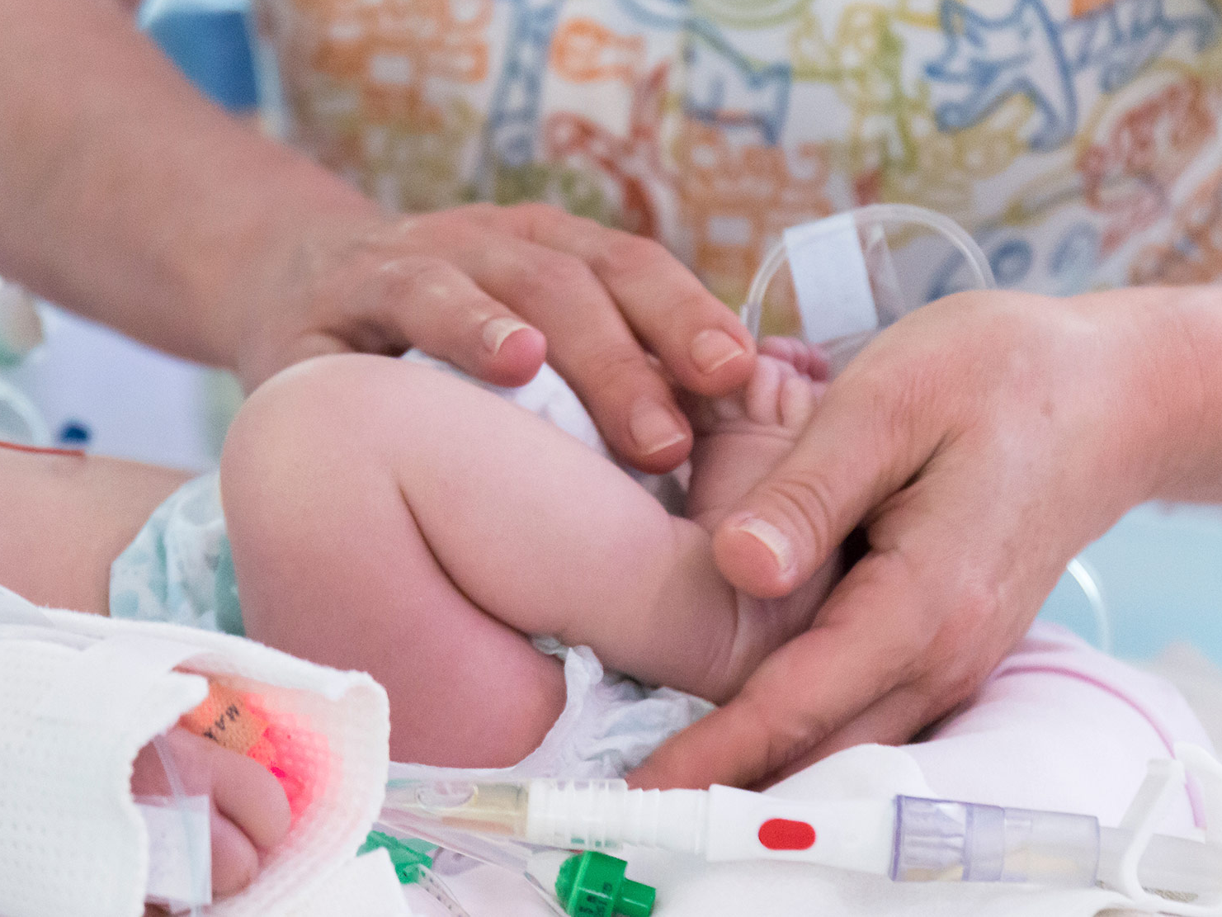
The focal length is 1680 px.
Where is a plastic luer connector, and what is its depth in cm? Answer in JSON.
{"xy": [993, 844], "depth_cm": 30.8}
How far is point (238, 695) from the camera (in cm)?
30.4
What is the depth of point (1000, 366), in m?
0.38
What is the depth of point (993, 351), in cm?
38.1
